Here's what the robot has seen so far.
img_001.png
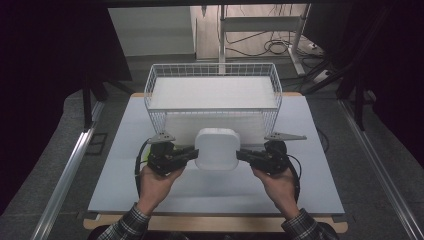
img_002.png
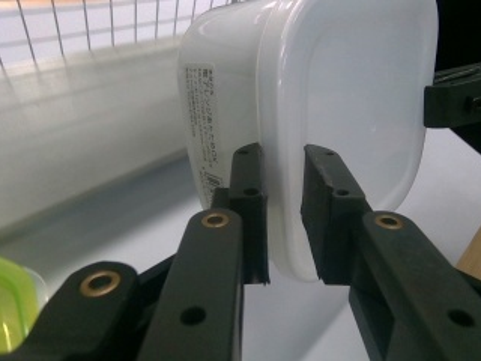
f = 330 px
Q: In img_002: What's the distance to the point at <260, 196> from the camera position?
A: Approximately 81 mm
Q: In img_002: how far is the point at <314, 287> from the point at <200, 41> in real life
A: Approximately 209 mm
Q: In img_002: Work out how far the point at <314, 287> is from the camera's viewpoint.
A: Approximately 264 mm
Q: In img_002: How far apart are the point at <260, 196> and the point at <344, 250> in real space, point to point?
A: Approximately 26 mm
